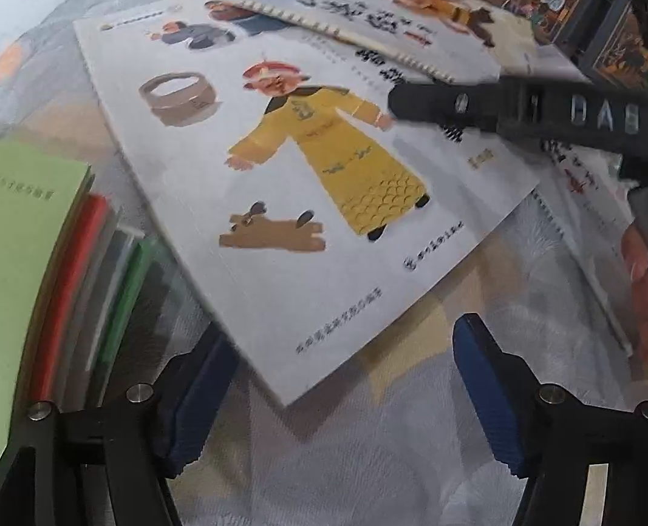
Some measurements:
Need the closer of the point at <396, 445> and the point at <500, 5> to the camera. point at <396, 445>
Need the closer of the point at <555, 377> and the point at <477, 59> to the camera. point at <555, 377>
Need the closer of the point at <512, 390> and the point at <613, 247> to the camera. point at <512, 390>
